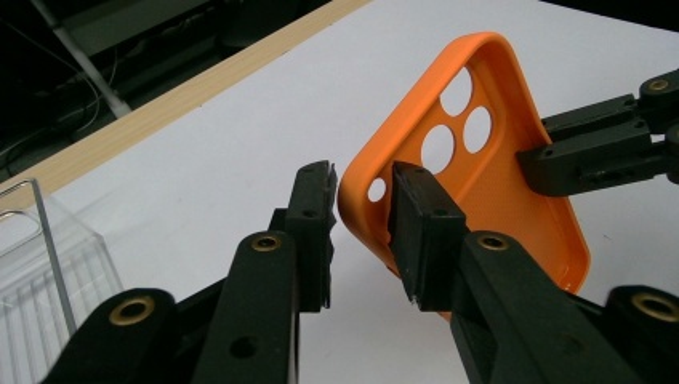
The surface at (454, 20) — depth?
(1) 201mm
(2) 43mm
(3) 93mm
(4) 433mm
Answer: 4
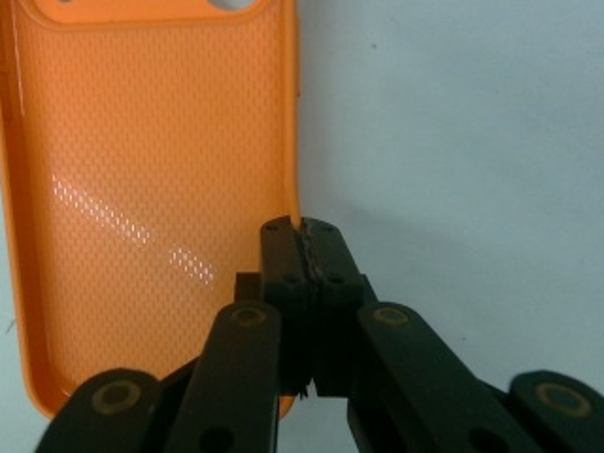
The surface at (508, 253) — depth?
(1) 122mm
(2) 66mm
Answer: 1
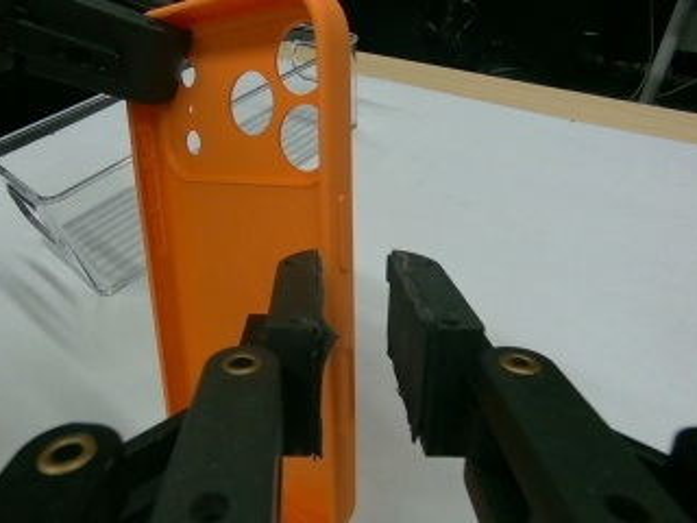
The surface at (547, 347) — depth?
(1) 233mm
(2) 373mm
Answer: 1
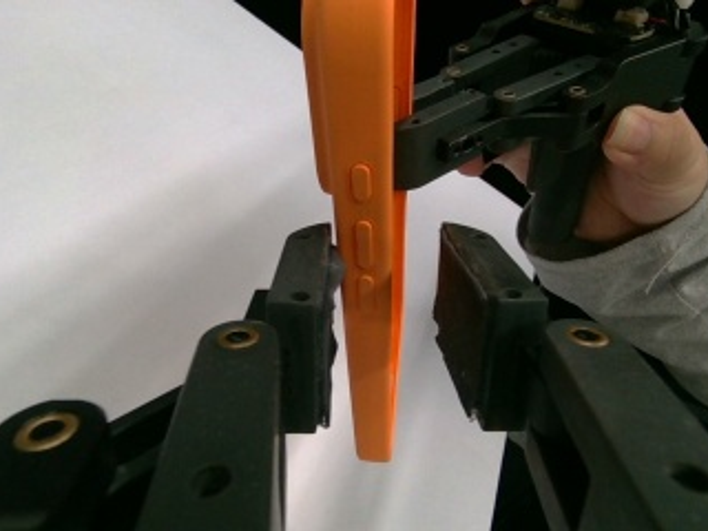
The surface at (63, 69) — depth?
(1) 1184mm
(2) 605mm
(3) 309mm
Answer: 3
